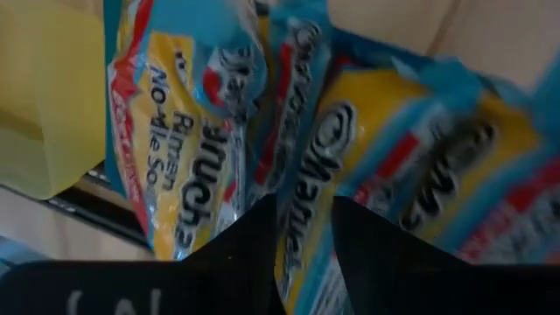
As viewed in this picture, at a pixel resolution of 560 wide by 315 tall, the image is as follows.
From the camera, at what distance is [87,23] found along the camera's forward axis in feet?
0.67

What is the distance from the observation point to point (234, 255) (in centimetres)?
6.1

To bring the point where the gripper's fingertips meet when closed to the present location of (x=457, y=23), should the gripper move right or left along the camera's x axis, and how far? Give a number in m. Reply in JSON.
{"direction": "right", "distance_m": 0.082}

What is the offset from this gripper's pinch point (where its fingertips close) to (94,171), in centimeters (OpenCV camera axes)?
(-16.8, -1.0, 12.5)

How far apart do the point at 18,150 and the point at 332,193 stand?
10.39 inches

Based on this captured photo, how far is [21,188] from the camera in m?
0.20

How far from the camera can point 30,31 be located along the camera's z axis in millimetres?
220

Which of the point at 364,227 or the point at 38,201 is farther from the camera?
the point at 38,201

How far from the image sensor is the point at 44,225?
0.32 metres

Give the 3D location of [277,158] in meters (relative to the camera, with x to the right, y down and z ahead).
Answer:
(-0.002, -0.001, 0.110)

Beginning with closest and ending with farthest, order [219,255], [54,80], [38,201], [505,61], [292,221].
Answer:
1. [219,255]
2. [292,221]
3. [505,61]
4. [54,80]
5. [38,201]

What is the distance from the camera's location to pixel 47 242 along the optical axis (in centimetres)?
33.0

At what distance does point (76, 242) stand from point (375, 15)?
36.9 centimetres

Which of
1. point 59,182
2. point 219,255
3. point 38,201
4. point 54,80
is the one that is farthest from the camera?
point 38,201

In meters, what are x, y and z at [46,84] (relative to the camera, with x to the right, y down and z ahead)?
(-0.199, -0.064, 0.236)

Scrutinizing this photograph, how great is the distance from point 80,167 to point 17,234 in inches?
8.82

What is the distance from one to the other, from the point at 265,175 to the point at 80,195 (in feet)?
0.79

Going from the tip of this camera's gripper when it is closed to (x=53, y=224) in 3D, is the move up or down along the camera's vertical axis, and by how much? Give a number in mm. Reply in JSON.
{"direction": "down", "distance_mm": 52}

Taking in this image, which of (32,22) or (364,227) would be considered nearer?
(364,227)

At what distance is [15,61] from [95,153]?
0.347 feet

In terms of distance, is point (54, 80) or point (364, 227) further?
point (54, 80)

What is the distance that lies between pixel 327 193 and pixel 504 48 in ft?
0.42

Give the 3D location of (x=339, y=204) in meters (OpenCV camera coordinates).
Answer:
(0.019, 0.015, 0.096)

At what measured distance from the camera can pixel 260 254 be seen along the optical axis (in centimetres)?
6.9

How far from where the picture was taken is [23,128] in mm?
255

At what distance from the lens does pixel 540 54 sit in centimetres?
14.3

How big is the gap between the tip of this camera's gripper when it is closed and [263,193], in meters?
0.02
